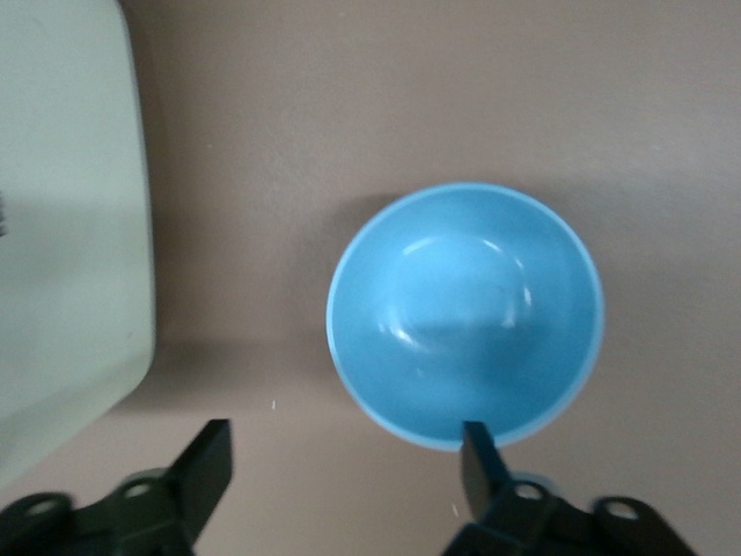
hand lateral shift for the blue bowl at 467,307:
65mm right
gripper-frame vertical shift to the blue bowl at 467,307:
39mm up
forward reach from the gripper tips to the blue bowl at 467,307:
106mm
